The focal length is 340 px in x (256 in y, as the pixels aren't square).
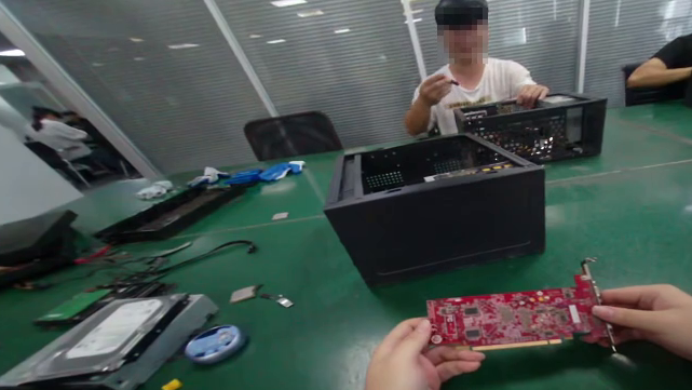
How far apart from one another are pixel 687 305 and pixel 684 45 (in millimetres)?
1678

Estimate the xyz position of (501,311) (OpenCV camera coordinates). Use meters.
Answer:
(0.143, 0.147, 0.281)

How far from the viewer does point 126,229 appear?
1.080 m

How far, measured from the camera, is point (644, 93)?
128.6 cm

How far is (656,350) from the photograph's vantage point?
0.219 metres

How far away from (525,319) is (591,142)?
32.08 inches

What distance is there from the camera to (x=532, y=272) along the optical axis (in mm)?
411

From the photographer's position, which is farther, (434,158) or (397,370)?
(434,158)

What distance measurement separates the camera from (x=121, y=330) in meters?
0.471

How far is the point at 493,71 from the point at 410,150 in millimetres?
961

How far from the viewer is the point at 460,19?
1.191 meters

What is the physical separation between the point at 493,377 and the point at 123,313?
0.489 metres

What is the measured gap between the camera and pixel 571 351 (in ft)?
0.828

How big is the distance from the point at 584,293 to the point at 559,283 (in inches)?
4.49

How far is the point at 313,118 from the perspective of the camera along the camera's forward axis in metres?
2.176

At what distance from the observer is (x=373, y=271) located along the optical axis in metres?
0.463

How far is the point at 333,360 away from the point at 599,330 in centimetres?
29.2

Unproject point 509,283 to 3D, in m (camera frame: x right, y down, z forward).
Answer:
(0.217, 0.155, 0.407)

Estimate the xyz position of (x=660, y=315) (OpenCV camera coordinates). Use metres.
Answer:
(0.256, 0.128, 0.200)
